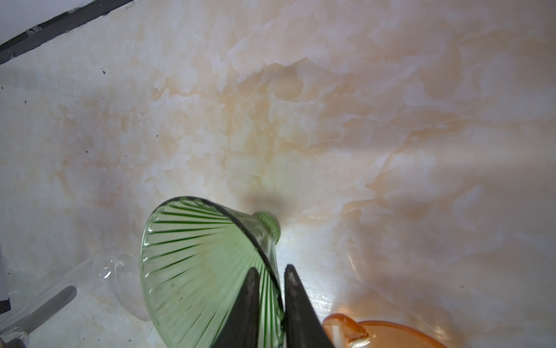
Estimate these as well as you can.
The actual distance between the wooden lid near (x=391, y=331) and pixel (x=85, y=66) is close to 0.42 metres.
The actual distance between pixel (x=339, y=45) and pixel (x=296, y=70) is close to 0.03 metres.
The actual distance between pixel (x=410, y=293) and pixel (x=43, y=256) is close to 0.56 metres.
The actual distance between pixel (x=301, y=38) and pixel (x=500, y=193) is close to 0.16 metres.
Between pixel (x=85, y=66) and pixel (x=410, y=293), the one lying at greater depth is pixel (x=85, y=66).
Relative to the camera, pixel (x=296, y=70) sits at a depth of 0.15 metres.
